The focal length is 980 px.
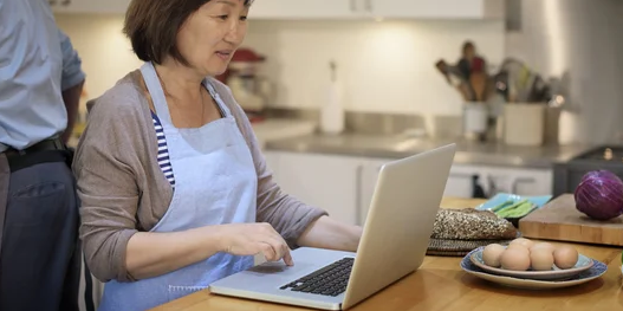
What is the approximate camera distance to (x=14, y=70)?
2.47m

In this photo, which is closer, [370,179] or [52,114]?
[52,114]

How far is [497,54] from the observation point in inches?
167

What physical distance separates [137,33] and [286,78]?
263 centimetres

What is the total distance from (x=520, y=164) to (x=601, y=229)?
1.50 meters

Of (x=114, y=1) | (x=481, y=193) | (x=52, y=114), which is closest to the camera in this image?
(x=52, y=114)

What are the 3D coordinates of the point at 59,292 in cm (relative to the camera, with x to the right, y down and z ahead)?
(-64, 35, 252)

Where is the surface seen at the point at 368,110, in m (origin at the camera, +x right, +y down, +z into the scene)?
(0.26, -0.21, 4.57)

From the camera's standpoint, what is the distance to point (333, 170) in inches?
160

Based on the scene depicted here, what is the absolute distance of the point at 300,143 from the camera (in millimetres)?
4177

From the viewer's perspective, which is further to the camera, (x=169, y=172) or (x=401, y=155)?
(x=401, y=155)

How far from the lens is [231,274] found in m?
2.12

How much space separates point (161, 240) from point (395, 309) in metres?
0.51

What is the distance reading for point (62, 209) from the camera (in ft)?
8.14

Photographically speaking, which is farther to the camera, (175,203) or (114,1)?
(114,1)

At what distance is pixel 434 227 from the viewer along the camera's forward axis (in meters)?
2.21

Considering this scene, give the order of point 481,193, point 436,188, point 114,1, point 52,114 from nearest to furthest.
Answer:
1. point 436,188
2. point 52,114
3. point 481,193
4. point 114,1

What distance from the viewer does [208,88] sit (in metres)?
2.29

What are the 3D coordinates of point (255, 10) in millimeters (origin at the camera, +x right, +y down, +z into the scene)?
(-241, -630, 4265)

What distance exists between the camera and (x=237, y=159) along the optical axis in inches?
87.3

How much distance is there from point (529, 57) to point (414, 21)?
54 cm

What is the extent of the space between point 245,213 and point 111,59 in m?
2.81

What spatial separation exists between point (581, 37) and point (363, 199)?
115cm
